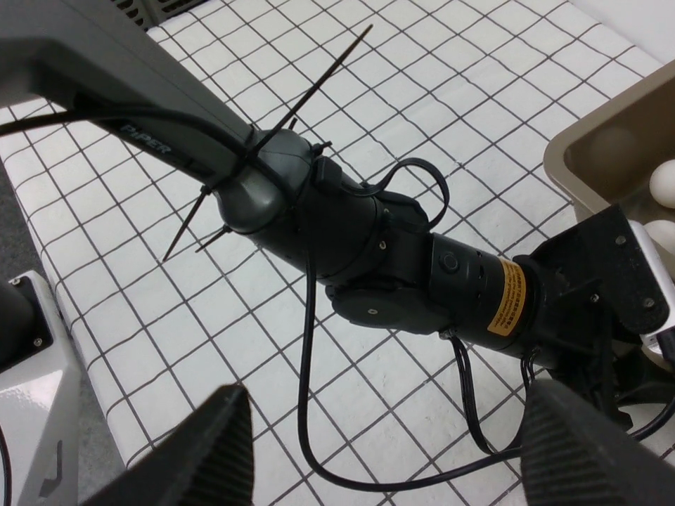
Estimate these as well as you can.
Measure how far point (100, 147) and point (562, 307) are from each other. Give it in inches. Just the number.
17.1

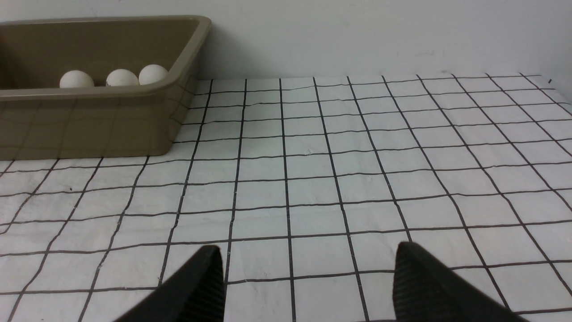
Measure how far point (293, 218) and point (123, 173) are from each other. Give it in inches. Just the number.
7.1

